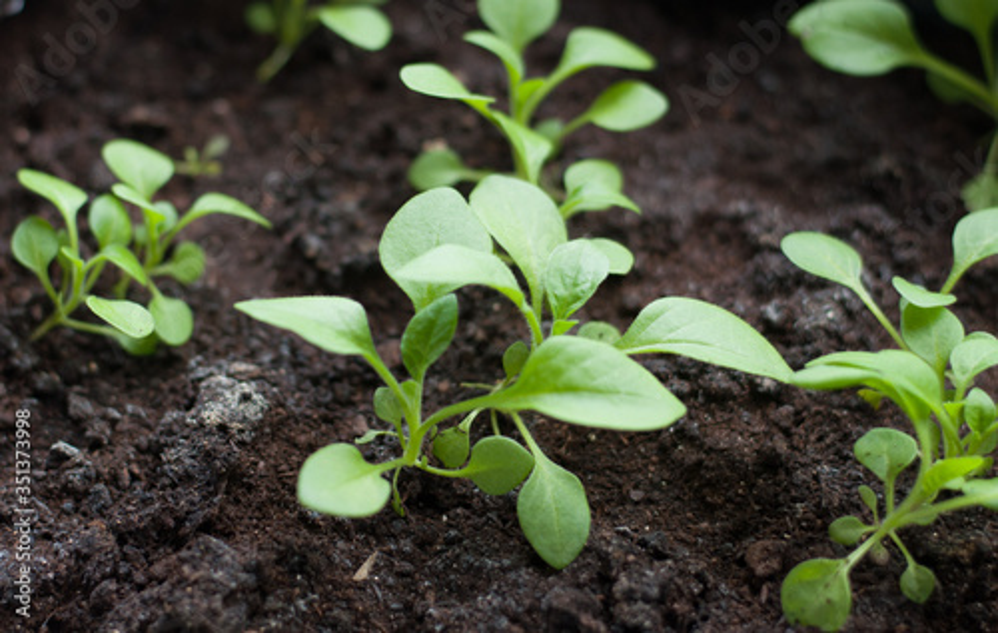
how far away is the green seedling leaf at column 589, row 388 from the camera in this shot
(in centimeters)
About 18.8 centimeters.

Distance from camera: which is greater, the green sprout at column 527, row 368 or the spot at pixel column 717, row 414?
The spot at pixel column 717, row 414.

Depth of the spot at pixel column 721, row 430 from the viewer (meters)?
0.225 meters.

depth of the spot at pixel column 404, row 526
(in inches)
Close to 8.6 inches.

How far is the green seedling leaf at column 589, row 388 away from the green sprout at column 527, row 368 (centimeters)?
approx 1.1 centimeters

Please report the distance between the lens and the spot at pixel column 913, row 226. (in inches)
About 10.7 inches from the camera.

